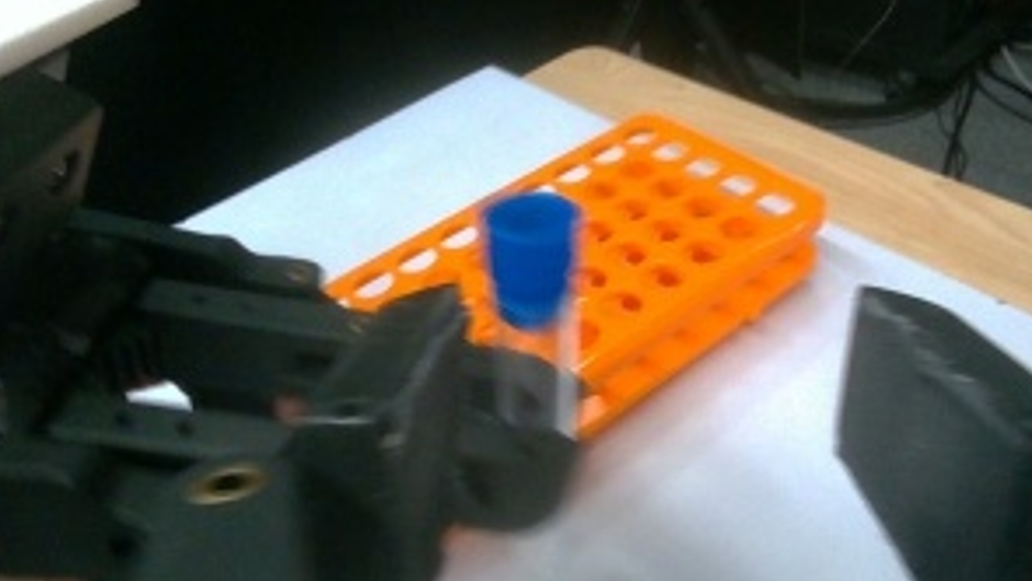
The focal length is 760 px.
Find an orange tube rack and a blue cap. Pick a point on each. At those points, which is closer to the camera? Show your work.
Orange tube rack: at (701, 225), depth ≈ 33.3 cm
Blue cap: at (533, 222), depth ≈ 12.5 cm
Depths: 12.5 < 33.3
Answer: blue cap
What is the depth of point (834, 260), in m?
0.375
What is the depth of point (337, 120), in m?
1.173
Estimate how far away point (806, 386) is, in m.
0.322
